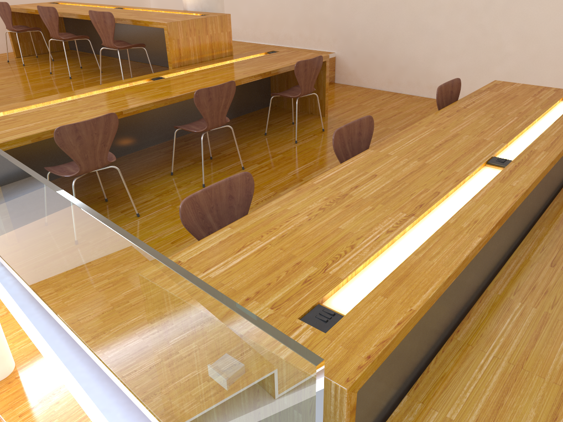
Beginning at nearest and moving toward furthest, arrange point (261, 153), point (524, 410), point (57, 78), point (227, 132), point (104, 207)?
point (524, 410)
point (104, 207)
point (261, 153)
point (227, 132)
point (57, 78)

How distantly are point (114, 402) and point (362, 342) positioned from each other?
1.42 m

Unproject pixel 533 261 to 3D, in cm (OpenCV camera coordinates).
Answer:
(108, 22, 209)

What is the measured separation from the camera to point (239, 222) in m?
1.81

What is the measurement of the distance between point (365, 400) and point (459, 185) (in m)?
1.14

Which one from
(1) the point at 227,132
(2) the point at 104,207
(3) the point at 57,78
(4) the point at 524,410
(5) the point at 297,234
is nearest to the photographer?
(4) the point at 524,410

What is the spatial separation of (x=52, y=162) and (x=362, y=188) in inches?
103

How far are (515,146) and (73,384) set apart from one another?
2.49 meters

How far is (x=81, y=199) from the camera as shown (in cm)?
340

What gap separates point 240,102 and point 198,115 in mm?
579

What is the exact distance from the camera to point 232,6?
6933mm

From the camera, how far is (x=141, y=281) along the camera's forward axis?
56.1 inches

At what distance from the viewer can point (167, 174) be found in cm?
375

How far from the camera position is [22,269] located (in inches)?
97.5

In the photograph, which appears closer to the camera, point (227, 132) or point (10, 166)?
point (10, 166)

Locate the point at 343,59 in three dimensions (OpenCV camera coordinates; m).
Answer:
(0.77, -1.88, 6.08)

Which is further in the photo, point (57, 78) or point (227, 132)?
point (57, 78)

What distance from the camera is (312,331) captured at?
128 cm

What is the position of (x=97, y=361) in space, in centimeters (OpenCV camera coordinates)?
(-78, 64, 207)

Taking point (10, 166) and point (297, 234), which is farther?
point (10, 166)

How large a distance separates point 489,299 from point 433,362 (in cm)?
44

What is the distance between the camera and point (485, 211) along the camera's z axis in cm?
184

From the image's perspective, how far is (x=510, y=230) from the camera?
2048 millimetres
